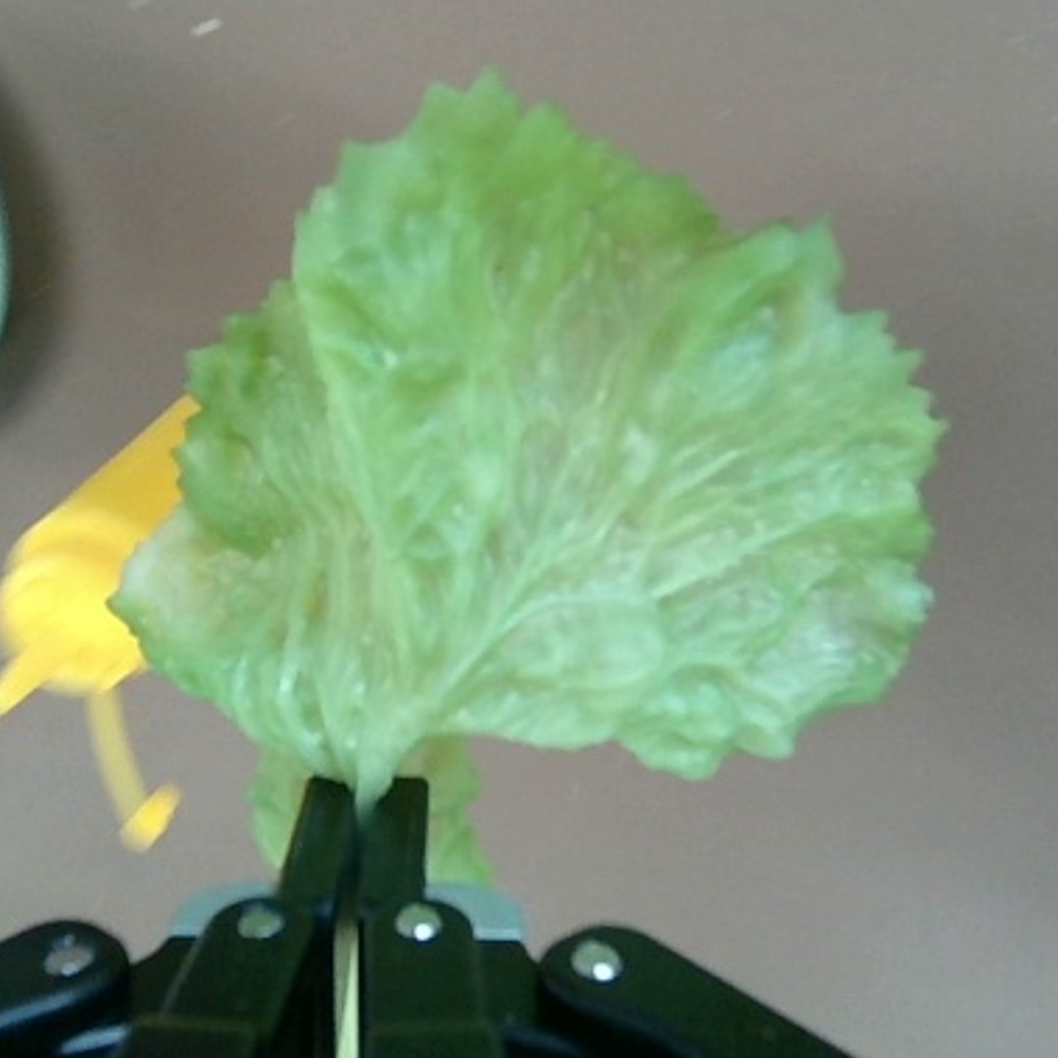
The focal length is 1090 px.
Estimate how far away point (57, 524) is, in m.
0.32
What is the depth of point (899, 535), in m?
0.14
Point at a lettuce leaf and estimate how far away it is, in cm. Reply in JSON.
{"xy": [552, 471], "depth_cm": 13.4}
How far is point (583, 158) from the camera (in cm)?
13.3
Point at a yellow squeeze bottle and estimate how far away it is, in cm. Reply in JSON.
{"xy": [60, 633], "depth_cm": 31.1}
